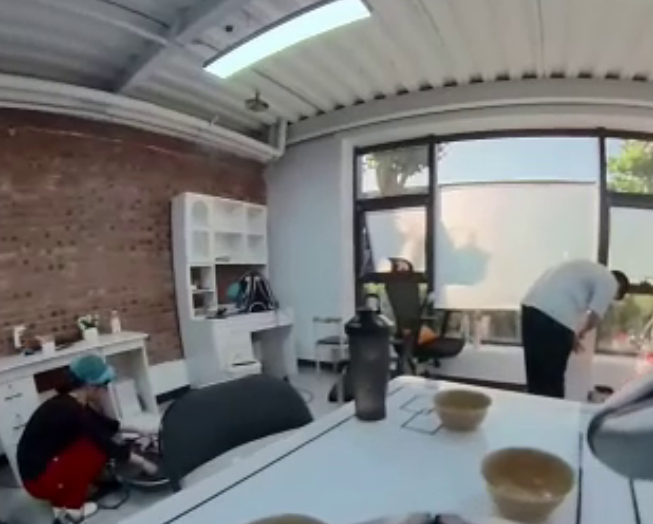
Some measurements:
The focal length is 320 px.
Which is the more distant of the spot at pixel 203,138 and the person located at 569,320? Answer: spot at pixel 203,138
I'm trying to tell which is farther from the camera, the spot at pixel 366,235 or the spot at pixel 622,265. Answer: spot at pixel 366,235
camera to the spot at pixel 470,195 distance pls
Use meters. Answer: 3.07
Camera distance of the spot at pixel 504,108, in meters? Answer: 2.62
